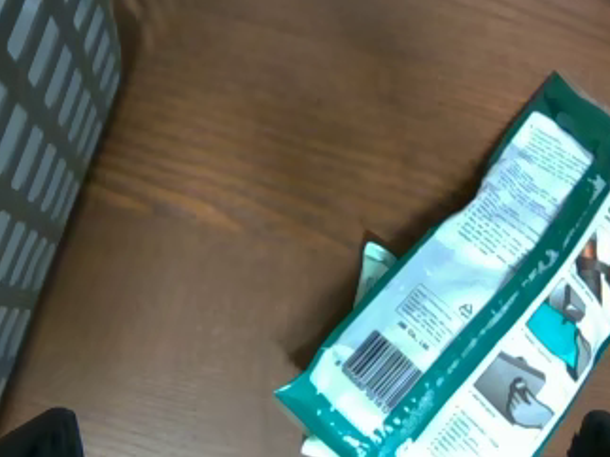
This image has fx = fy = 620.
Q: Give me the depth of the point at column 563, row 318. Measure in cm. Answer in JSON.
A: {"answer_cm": 35.8}
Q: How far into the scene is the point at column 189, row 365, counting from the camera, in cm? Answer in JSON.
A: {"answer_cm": 37.3}
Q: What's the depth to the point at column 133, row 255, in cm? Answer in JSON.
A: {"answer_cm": 38.3}
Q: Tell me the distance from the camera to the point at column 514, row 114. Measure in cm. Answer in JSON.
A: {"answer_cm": 42.3}
